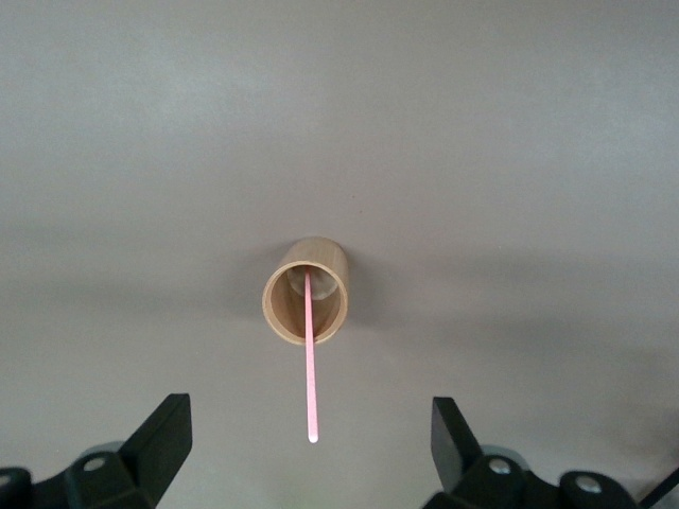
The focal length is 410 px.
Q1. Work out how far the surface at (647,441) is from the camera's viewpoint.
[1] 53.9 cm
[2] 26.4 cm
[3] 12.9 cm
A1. [1] 53.9 cm

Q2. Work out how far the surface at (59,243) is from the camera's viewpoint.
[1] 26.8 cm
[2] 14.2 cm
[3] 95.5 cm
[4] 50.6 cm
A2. [4] 50.6 cm

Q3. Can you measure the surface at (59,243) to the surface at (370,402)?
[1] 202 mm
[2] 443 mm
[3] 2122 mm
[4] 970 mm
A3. [2] 443 mm

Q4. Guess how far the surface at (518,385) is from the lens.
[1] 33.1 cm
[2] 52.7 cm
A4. [2] 52.7 cm

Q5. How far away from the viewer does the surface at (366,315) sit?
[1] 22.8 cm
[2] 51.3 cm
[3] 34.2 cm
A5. [2] 51.3 cm

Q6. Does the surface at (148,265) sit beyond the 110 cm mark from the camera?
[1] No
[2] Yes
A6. [1] No

